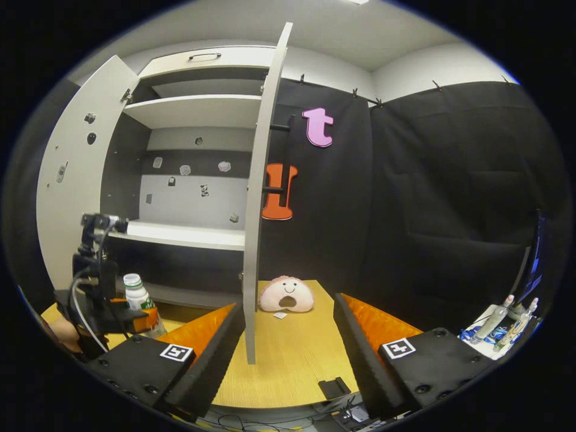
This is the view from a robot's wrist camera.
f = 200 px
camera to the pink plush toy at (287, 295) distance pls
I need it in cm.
Maybe 69.9 cm.
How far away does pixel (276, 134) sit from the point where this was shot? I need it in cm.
It's about 93.6 cm away.
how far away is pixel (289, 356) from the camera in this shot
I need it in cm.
I'd say 44.9 cm.
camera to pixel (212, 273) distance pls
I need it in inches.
28.1 in.
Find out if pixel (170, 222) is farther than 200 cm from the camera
Nope
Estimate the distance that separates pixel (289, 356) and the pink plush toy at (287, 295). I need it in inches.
About 11.4 in.
